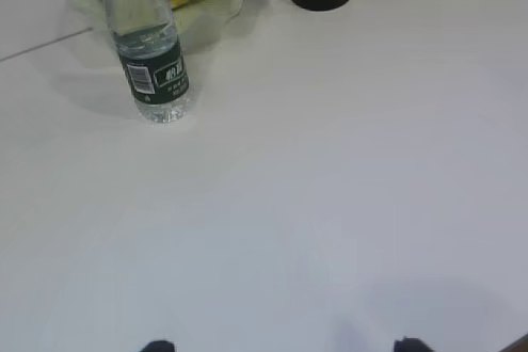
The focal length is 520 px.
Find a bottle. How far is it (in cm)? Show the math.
Position in the image: (141, 26)
Edges: (122, 65), (180, 49)
Span in pixels = sqrt((180 - 122)^2 + (65 - 49)^2) = 60 px
True span ≈ 5.7 cm
Depth = focal length * true span / span in pixels = 520 * 5.7 / 60 = 49.4 cm
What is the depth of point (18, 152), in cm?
53.8
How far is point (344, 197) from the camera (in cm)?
47.9
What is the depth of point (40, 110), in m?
0.57
